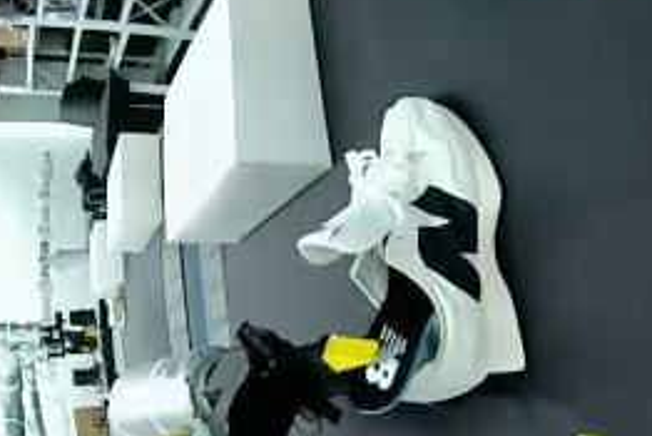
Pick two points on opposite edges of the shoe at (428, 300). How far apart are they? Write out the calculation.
Actual size ≈ 22.7 cm
Edges: (377, 153), (461, 395)
Size in pixels = √((461 − 377)² + (395 − 153)²) = 256 px
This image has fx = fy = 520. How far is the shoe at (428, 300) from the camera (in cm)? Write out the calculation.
Depth = focal length × actual size ÷ size in pixels = 520 × 22.7 ÷ 256 = 46.1 cm
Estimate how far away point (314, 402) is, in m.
0.452
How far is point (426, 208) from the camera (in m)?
0.446
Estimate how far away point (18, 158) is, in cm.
388.0
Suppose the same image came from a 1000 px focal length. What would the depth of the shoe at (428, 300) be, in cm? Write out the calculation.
Depth = focal length × actual size ÷ size in pixels = 1000 × 22.7 ÷ 256 = 88.7 cm
